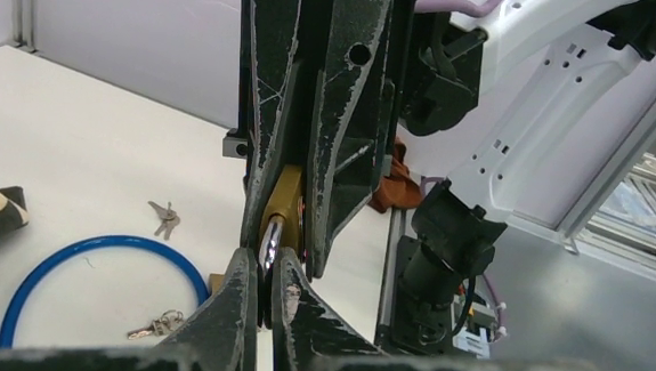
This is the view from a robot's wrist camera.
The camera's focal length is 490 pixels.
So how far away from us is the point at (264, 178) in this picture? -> 15.9 centimeters
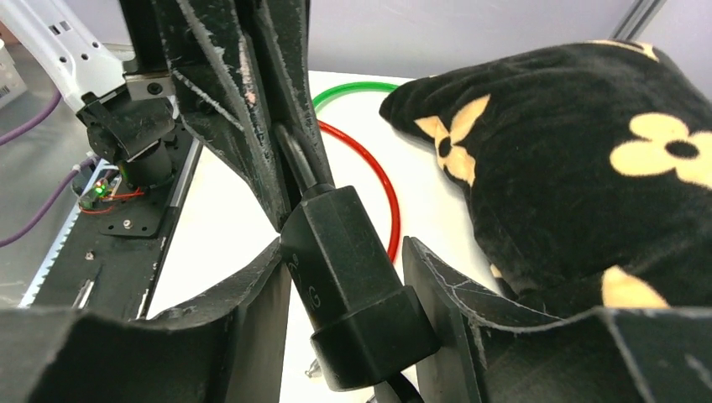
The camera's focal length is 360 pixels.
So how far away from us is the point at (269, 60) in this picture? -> 11.6 centimeters
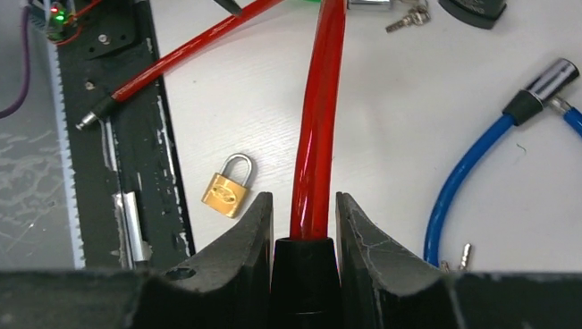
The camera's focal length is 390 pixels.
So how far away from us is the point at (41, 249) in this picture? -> 41.8 centimeters
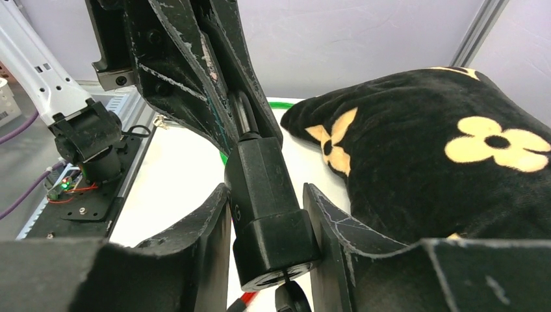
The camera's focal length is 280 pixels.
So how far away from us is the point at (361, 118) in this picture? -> 47.2 centimeters
